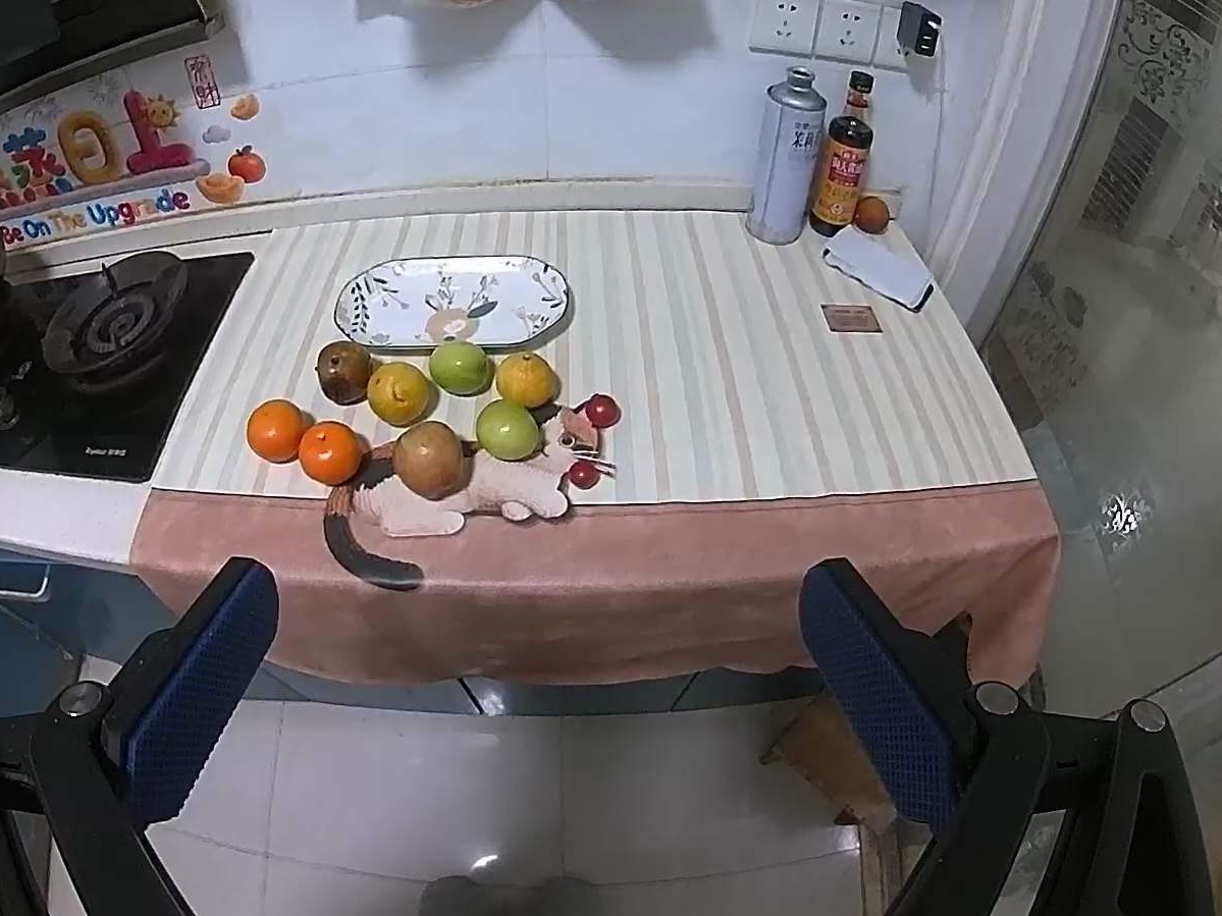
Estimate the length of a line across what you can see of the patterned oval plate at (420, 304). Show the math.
Real span: about 28.1 cm
Edges: (335, 306), (567, 300)
Apparent span = sqrt((567 - 335)^2 + (306 - 300)^2) = 232 px
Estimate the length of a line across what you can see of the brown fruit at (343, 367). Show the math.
Real span: about 6.5 cm
Edges: (335, 401), (350, 341)
Apparent span = sqrt((350 - 335)^2 + (401 - 341)^2) = 62 px
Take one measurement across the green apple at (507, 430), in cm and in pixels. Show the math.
Real span: about 6.4 cm
Edges: (481, 410), (535, 452)
Apparent span = sqrt((535 - 481)^2 + (452 - 410)^2) = 68 px
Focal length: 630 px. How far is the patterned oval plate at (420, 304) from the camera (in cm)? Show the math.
Distance from the camera = focal length * real span / apparent span = 630 * 28.1 / 232 = 76.3 cm
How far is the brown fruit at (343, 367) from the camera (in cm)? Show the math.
Distance from the camera = focal length * real span / apparent span = 630 * 6.5 / 62 = 66.0 cm
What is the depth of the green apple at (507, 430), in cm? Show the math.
Distance from the camera = focal length * real span / apparent span = 630 * 6.4 / 68 = 59.3 cm
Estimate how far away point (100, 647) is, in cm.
92.4
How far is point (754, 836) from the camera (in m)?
0.934
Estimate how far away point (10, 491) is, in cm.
59.0
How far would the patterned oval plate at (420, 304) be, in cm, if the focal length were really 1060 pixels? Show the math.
Distance from the camera = focal length * real span / apparent span = 1060 * 28.1 / 232 = 128.4 cm
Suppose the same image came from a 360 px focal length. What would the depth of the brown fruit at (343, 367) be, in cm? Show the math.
Distance from the camera = focal length * real span / apparent span = 360 * 6.5 / 62 = 37.7 cm
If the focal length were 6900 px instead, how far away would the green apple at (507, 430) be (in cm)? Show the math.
Distance from the camera = focal length * real span / apparent span = 6900 * 6.4 / 68 = 649.4 cm
